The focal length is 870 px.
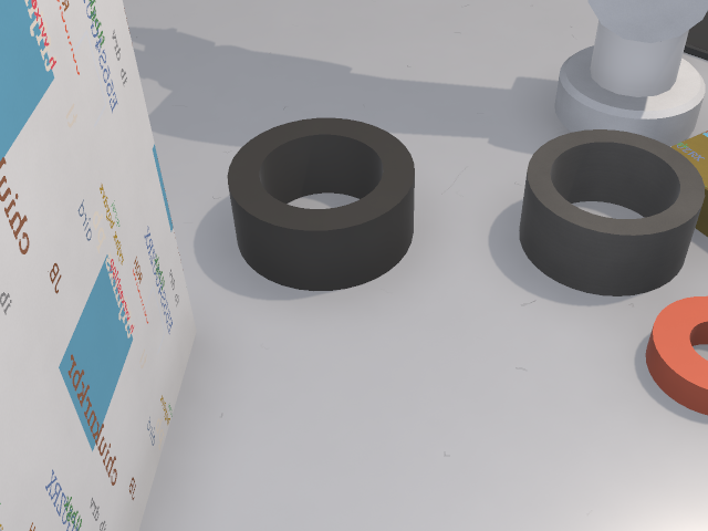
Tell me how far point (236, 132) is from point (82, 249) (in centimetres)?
33.4

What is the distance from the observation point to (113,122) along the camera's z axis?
35.7cm

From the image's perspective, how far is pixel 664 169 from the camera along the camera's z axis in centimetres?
53.1

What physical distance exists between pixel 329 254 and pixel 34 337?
0.764 ft

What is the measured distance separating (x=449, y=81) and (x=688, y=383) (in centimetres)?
34.1

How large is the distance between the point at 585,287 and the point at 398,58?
11.73 inches

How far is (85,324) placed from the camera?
33.5 cm

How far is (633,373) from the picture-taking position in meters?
0.469

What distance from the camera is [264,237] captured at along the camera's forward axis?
0.506 meters

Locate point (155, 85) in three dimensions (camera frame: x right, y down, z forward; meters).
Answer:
(-0.160, -0.145, 0.701)

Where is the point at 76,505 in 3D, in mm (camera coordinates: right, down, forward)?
(-106, 91, 332)

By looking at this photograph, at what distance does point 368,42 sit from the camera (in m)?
0.743

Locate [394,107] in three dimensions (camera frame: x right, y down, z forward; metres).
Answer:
(0.031, -0.122, 0.667)

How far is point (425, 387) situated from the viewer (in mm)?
466

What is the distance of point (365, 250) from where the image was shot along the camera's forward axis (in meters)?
0.509

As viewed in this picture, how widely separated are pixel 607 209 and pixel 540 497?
0.751 feet

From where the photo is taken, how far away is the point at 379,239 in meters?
0.510

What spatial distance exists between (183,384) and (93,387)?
12.9cm
